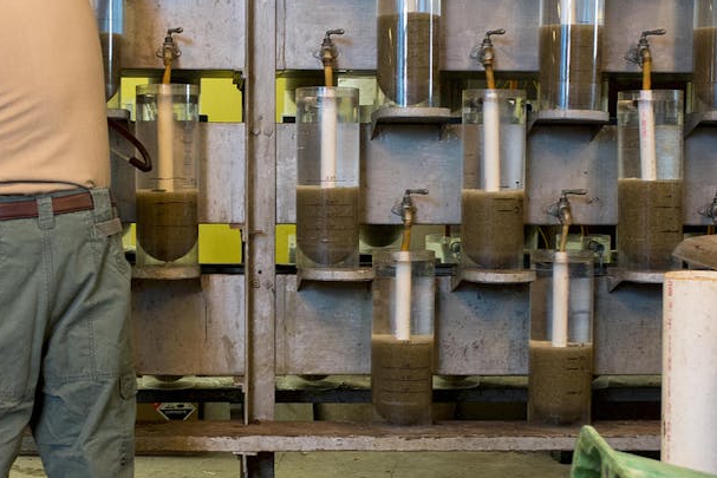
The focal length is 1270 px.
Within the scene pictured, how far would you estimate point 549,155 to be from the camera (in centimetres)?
365

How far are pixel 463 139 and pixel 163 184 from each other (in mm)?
827

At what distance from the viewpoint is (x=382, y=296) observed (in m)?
3.42

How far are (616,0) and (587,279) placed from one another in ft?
2.62

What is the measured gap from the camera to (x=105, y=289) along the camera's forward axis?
2.52m

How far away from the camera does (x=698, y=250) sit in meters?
2.34

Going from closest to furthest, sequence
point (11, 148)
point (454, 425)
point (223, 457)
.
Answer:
point (11, 148) → point (454, 425) → point (223, 457)

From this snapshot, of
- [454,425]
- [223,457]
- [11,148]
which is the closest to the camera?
[11,148]

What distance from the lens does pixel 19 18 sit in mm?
2425

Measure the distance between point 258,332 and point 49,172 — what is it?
1.17 m

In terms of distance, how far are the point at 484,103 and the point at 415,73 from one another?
0.20m

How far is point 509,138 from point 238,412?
2.59 meters

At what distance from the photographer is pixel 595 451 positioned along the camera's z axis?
1.71 metres

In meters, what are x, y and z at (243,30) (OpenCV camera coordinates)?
(-0.31, -0.57, 3.44)

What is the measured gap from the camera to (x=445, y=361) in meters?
3.63

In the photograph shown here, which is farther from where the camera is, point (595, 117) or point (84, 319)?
point (595, 117)

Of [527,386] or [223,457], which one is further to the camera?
[223,457]

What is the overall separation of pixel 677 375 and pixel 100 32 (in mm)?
1925

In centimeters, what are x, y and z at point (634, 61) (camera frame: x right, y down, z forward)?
(77, -50, 362)

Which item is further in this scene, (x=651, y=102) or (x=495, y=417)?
(x=495, y=417)

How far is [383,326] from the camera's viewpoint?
3.43 metres

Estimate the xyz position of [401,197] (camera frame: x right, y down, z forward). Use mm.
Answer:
(117, -117, 3591)

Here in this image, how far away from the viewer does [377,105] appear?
11.5 ft
